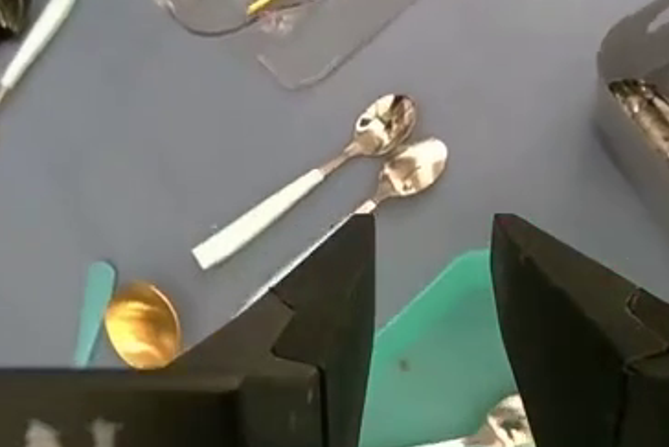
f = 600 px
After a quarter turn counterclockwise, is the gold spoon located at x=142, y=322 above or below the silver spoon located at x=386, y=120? below
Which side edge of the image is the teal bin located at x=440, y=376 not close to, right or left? left
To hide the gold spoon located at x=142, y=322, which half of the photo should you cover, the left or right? left
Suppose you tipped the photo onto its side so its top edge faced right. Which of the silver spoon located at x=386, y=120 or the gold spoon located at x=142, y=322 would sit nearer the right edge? the silver spoon
